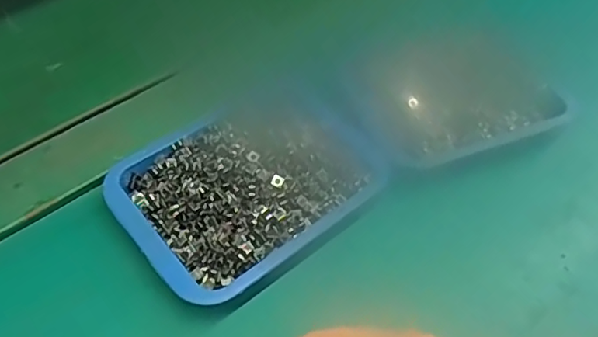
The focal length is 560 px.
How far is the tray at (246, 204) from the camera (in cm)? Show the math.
Endpoints: (155, 270), (348, 124)
Physical size ≈ 15.2 cm
Apparent size = √((348 - 155)² + (270 - 124)²) = 242 px
Distance = focal length · physical size / apparent size = 560 · 15.2 / 242 = 35.2 cm
